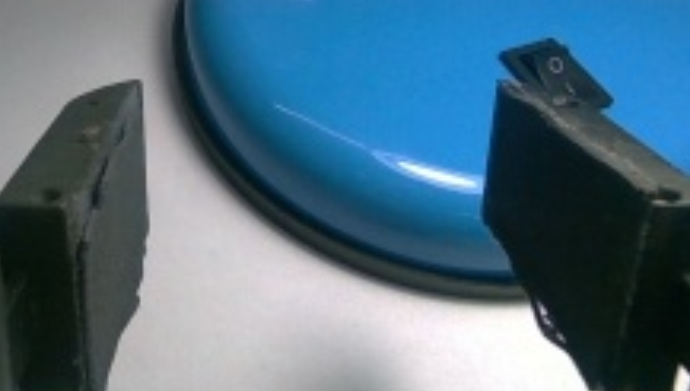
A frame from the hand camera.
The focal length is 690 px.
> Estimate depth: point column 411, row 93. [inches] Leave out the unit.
5.9
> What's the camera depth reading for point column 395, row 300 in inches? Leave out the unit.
5.8
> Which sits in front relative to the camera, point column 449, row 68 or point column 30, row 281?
point column 30, row 281
